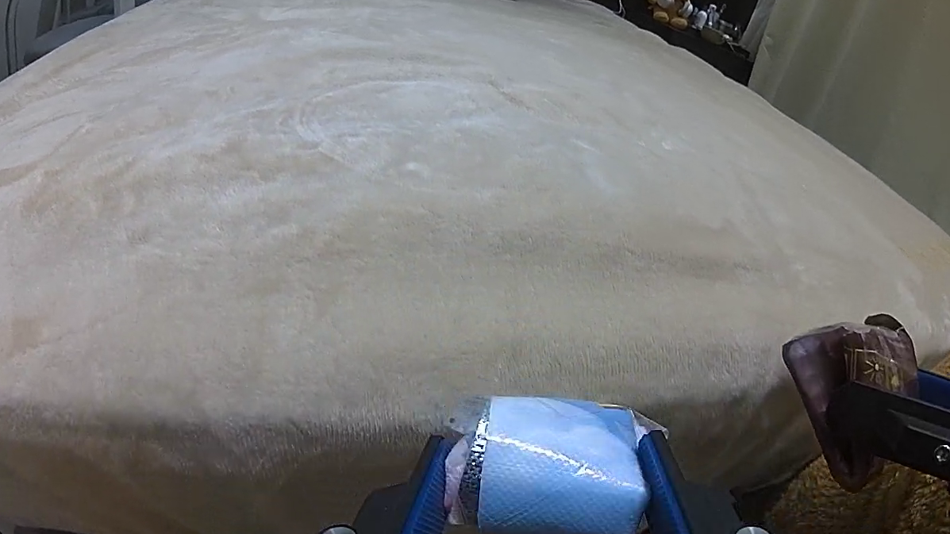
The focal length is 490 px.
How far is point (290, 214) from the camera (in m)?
0.218
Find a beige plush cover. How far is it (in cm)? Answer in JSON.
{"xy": [227, 251], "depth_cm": 19.2}
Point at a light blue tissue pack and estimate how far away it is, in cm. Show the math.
Position in the image: (562, 479)
Endpoints: (479, 466), (643, 482)
Apparent size = sqrt((643 - 479)^2 + (482 - 466)^2) = 165 px
Physical size: about 3.7 cm
Distance from the camera = focal length * physical size / apparent size = 490 * 3.7 / 165 = 11.0 cm
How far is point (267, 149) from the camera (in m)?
0.245
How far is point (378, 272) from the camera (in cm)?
22.0
